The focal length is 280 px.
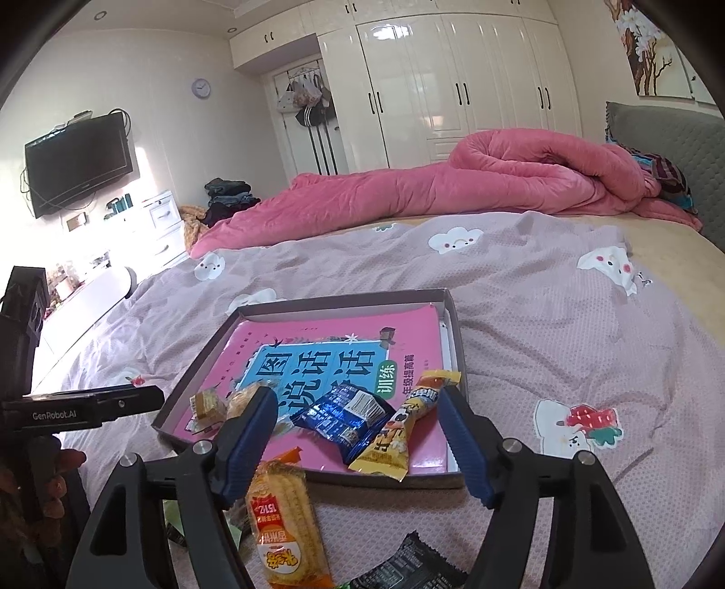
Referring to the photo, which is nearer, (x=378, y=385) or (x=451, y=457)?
(x=451, y=457)

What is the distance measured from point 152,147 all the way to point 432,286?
2.249 metres

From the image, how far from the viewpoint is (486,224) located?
45.4cm

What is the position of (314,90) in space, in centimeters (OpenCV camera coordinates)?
(-52.1, -262.6, 240.4)

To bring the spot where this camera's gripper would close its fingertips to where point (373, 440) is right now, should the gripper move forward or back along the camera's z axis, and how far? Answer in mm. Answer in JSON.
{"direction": "forward", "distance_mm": 65}

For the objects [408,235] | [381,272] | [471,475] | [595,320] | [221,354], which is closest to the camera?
[471,475]

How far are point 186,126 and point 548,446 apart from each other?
2.739 meters

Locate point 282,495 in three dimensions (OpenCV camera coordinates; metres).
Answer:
(-0.048, 0.112, 0.144)

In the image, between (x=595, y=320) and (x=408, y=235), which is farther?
(x=408, y=235)

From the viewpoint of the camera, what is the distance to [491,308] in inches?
11.64

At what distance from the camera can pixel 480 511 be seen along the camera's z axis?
0.138 metres

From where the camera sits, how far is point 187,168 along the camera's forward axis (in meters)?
1.720

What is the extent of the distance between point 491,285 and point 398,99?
8.212 ft

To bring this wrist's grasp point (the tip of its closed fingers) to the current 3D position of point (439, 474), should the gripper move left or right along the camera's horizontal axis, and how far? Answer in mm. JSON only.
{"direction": "right", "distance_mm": 49}

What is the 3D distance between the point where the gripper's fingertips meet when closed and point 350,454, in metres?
0.088

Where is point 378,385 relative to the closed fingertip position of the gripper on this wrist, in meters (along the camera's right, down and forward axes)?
(0.017, 0.029, 0.132)

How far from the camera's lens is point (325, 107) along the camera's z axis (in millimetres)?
2554

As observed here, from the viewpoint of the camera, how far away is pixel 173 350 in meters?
0.372

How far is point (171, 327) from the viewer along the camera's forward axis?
0.425 meters

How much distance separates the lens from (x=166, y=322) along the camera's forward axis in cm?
45.1

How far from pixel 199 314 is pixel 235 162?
2.560 metres

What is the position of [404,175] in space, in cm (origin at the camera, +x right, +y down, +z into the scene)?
(12.7, -39.6, 70.3)

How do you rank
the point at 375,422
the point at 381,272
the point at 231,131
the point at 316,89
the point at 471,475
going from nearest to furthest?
1. the point at 471,475
2. the point at 375,422
3. the point at 381,272
4. the point at 231,131
5. the point at 316,89

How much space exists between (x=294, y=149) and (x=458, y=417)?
3705 millimetres

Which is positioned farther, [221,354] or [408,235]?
[408,235]

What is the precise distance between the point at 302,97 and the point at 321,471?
3553mm

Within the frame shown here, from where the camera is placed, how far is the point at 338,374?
0.283 m
